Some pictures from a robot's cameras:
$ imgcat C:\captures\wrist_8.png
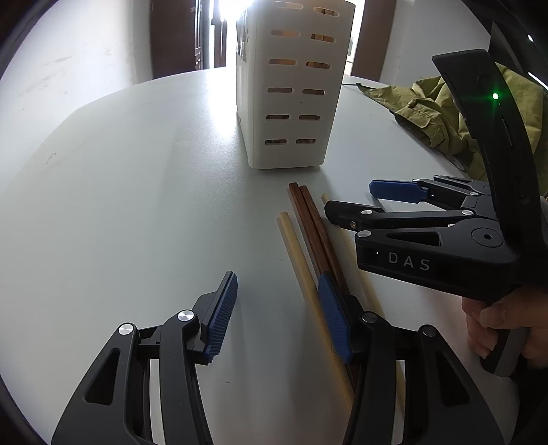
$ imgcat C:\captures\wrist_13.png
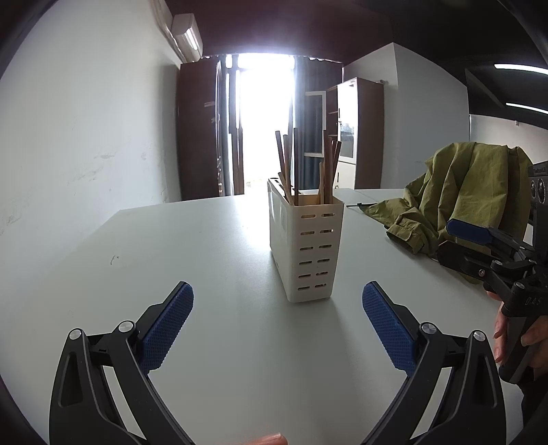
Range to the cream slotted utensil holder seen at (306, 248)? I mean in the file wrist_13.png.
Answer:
Around 11.3 inches.
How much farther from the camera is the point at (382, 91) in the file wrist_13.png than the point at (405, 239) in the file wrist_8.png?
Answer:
71.0 inches.
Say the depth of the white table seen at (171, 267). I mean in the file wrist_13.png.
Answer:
Around 16.3 inches.
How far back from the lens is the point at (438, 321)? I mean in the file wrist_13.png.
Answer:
Around 9.8 inches.
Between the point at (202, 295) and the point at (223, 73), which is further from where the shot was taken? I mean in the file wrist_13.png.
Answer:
The point at (223, 73).
